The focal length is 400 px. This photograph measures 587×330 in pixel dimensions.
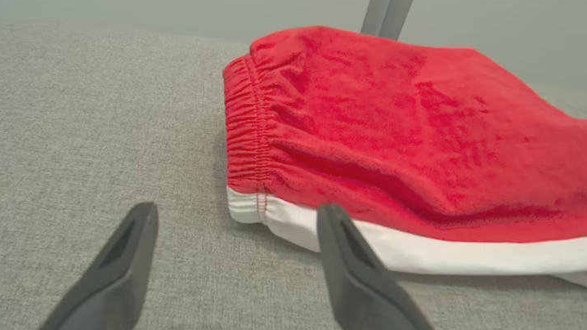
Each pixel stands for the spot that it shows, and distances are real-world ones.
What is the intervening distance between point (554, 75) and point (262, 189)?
0.74m

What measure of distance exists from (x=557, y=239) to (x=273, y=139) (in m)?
0.12

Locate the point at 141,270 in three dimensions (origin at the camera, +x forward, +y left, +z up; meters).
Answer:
(0.084, 0.034, -0.024)

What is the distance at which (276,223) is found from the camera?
0.525 ft

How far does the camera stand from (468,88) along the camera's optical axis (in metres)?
0.20

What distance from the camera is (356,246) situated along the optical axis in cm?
9.4

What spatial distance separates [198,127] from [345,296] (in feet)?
0.52

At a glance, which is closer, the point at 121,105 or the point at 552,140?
the point at 552,140

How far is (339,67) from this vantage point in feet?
0.64

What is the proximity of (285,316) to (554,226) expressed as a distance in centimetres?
12.0

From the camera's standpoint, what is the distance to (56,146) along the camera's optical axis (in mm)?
189

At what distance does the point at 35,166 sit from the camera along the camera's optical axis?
6.94 inches

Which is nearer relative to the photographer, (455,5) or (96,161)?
(96,161)

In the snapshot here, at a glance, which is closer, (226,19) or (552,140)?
(552,140)

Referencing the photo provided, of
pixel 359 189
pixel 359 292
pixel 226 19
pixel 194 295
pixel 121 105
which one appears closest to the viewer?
pixel 359 292

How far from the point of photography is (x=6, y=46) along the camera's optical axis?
26.3 cm

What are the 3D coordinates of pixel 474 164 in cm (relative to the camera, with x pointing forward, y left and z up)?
(18.3, -7.5, 0.0)

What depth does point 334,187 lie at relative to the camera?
0.535ft

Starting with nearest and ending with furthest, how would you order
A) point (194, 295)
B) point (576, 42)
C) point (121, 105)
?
point (194, 295)
point (121, 105)
point (576, 42)

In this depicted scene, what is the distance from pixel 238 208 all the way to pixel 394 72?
101mm

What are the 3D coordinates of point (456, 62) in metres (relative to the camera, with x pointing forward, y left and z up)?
(0.221, -0.081, 0.051)

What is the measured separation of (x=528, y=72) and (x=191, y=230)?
724 millimetres

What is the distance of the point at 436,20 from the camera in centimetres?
65.9
